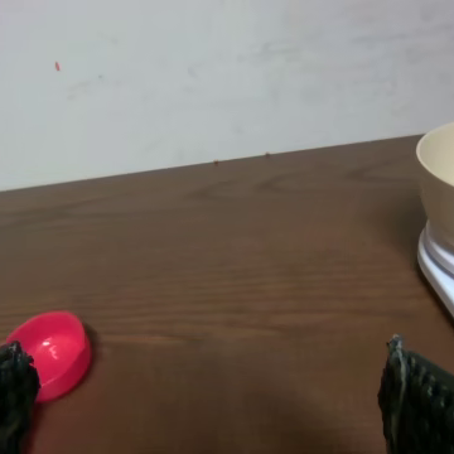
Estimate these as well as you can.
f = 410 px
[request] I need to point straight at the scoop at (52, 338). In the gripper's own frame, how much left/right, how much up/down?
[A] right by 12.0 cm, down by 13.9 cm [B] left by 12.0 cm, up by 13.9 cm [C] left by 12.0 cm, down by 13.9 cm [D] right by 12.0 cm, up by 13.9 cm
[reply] [C] left by 12.0 cm, down by 13.9 cm
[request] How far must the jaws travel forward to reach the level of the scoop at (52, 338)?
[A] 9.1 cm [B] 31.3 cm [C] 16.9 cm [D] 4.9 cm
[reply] [C] 16.9 cm
